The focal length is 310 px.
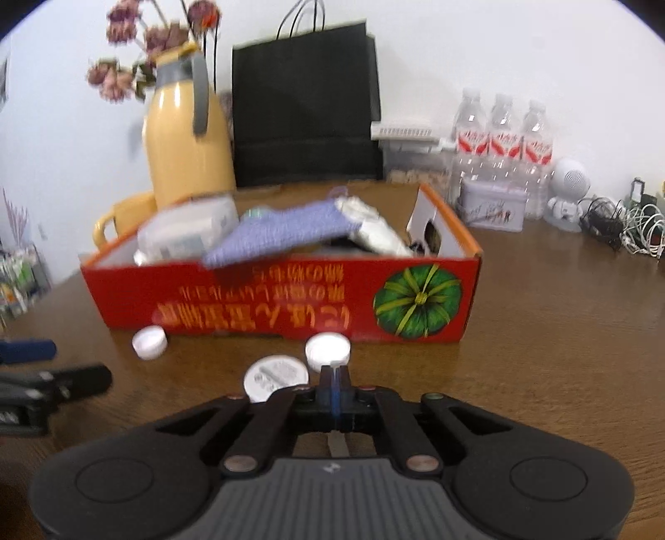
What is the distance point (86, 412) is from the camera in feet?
0.534

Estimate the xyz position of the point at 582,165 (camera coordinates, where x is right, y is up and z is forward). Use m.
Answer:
(0.499, 0.268, 0.422)

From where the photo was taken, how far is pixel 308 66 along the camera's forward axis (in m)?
0.392

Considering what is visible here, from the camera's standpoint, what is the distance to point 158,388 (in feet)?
0.618

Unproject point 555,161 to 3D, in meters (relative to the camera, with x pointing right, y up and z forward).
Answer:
(0.414, 0.257, 0.423)

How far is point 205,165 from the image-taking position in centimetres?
39.6

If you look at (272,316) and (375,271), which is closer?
(375,271)

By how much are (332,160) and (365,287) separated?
0.348 m

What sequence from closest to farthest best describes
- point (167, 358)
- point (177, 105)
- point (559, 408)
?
point (559, 408) → point (167, 358) → point (177, 105)

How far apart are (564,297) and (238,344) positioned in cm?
31.7

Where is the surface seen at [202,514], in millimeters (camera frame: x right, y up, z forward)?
(-22, -36, 39)

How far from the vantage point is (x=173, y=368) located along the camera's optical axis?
0.206 meters

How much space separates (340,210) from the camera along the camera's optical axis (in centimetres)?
22.5

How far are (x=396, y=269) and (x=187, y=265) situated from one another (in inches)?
5.44

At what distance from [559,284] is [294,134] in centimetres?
44.8

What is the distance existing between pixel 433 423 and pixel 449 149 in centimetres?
42.0

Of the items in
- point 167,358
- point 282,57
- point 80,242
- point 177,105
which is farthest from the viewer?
point 80,242

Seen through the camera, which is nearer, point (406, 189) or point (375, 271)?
point (375, 271)

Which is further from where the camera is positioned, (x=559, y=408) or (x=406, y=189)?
(x=406, y=189)

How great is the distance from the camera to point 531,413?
0.154 m

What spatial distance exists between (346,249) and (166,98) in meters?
0.380

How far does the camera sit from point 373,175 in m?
0.459

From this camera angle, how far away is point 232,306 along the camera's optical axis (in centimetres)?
21.2
